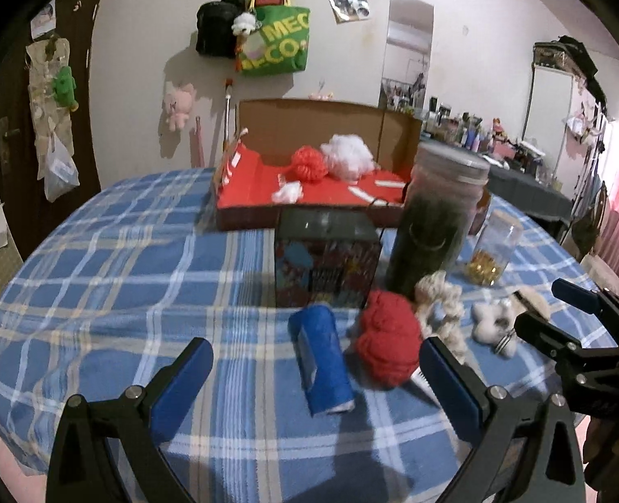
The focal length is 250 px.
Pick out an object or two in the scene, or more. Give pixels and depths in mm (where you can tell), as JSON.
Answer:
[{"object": "red pompom", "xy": [309, 164], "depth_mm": 388}, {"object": "red-lined cardboard box", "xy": [249, 189], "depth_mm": 328}, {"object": "red knitted ball", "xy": [388, 346], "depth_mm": 135}, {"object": "cream rope knot", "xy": [441, 311]}, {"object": "dark printed box", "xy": [327, 262], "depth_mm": 160}, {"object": "white mesh puff", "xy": [347, 156]}]

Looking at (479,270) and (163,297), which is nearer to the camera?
(163,297)

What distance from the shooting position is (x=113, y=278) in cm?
19.4

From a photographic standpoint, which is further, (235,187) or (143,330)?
(235,187)

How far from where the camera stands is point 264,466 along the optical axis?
0.09 m

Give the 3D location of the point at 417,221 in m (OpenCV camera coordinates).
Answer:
(0.079, -0.023, 0.171)

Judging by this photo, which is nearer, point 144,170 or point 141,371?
point 141,371

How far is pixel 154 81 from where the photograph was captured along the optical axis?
0.95 metres

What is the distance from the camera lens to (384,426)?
114 millimetres

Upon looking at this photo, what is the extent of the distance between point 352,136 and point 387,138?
95 millimetres

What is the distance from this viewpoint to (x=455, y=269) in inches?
9.74

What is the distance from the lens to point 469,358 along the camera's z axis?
15.1cm

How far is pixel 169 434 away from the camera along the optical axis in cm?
5.8

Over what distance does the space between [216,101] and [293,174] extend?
3.470ft

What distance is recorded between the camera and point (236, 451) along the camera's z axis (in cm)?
9.7

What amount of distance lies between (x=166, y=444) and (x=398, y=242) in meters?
0.22

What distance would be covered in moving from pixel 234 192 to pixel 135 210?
0.575ft

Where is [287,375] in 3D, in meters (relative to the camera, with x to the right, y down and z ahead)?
(-0.014, 0.077, 0.142)
